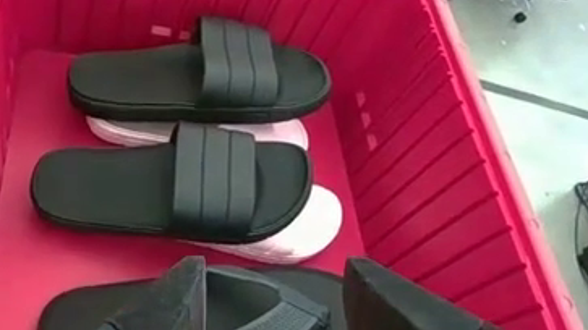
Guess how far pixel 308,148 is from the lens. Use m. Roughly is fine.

0.65

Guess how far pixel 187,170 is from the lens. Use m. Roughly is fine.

0.44

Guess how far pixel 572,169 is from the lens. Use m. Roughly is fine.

2.77

